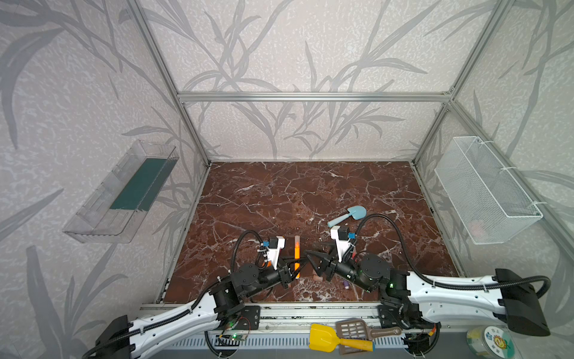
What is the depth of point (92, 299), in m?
0.603
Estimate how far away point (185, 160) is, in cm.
107.6
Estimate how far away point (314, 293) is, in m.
0.809
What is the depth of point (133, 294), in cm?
74.3
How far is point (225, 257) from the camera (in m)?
0.902
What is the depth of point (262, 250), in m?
0.650
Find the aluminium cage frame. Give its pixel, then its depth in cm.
(252, 307), 76.7 cm
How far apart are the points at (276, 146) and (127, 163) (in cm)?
66.9
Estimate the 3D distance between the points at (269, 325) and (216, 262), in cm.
31.2
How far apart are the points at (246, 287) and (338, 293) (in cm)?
38.8
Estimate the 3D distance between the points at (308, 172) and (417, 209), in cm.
56.6
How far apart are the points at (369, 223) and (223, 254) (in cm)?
64.3
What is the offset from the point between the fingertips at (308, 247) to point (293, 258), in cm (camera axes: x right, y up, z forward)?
-4.6, -4.5, 3.4
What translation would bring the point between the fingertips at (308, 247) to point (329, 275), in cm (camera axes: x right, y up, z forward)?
5.4, -5.2, -7.8
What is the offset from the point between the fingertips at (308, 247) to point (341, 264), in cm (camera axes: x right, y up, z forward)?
8.8, -2.8, -6.6
